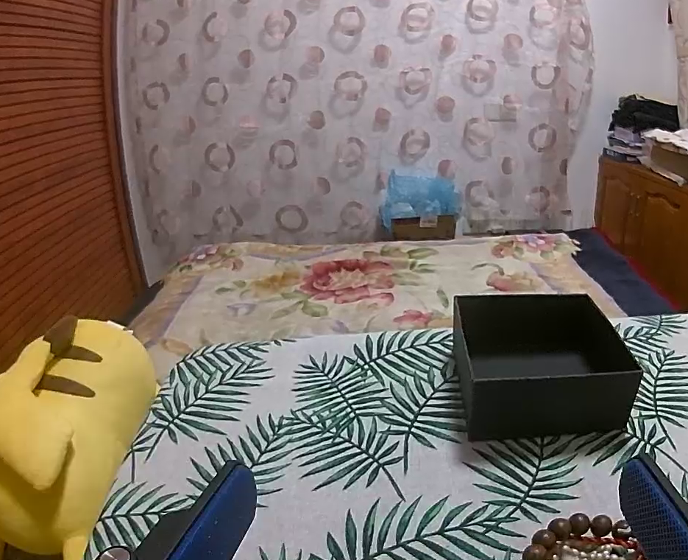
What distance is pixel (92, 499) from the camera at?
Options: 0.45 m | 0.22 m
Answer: 0.45 m
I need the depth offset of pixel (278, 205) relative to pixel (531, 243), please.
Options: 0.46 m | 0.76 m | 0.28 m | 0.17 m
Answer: 0.76 m
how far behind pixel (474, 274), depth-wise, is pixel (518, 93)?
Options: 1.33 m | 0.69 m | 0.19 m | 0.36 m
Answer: 0.69 m
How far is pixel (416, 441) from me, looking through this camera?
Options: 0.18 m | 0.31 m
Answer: 0.31 m
